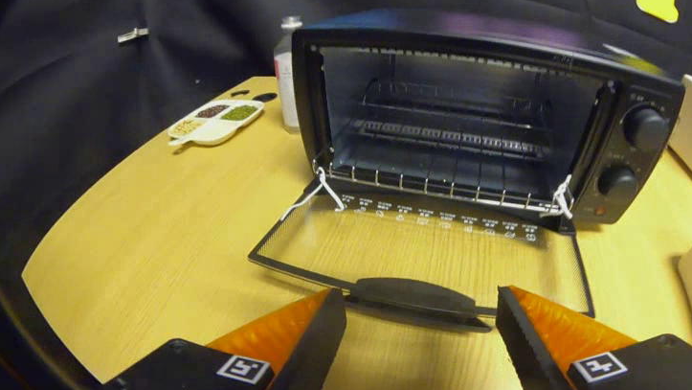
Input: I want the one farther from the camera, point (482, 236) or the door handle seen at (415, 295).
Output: point (482, 236)
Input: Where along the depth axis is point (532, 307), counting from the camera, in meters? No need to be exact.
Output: about 0.11 meters
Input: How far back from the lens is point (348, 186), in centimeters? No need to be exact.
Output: about 29 centimeters
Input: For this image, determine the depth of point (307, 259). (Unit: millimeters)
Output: about 285 millimeters
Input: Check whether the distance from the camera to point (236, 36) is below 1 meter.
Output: yep
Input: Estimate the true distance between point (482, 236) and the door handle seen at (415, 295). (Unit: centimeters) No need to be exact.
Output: about 12 centimeters
